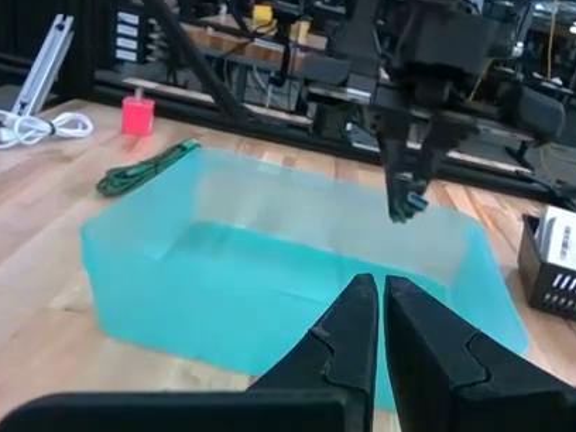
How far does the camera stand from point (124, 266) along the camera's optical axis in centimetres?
26.3

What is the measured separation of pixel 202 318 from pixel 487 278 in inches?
7.35

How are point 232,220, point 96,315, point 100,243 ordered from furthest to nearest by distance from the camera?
1. point 232,220
2. point 96,315
3. point 100,243

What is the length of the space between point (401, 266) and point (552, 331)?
141 millimetres

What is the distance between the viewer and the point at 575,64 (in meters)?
3.698

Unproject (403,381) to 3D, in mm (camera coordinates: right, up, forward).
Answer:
(22, -32, 85)

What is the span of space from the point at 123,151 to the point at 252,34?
1.294 metres

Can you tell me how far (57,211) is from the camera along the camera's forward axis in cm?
40.4

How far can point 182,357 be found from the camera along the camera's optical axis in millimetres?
279

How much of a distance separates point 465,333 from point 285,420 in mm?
48

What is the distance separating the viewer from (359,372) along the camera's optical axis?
0.204 feet

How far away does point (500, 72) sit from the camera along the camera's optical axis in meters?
0.303

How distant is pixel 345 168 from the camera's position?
64.4 cm

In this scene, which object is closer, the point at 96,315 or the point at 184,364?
the point at 184,364

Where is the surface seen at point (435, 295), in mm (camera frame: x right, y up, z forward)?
(129, -69, 388)

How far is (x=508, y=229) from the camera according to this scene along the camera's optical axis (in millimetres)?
555

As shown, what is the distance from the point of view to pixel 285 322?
0.846ft

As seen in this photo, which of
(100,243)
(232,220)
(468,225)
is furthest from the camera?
(232,220)

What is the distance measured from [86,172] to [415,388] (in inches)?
18.08

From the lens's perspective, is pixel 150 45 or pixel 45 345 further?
pixel 150 45

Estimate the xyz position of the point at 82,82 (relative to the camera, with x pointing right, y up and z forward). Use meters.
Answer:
(-0.278, 0.183, 0.668)

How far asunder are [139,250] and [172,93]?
459 mm

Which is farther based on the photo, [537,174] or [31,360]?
[537,174]
